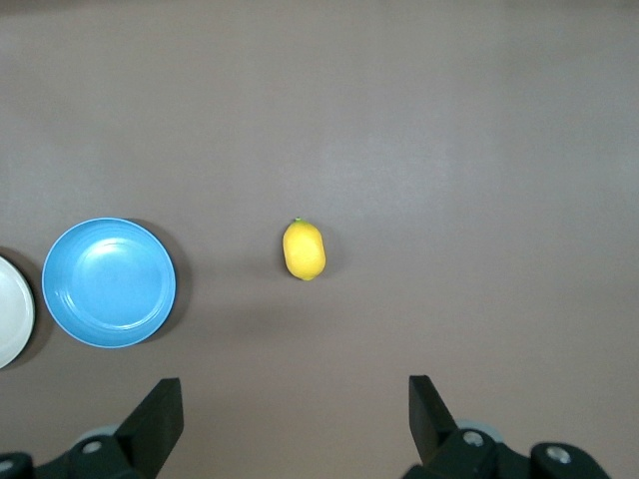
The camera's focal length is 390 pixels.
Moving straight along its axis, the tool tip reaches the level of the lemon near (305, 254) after 38 cm.
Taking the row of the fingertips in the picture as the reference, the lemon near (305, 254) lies above it.
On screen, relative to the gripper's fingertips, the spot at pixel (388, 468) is lower.
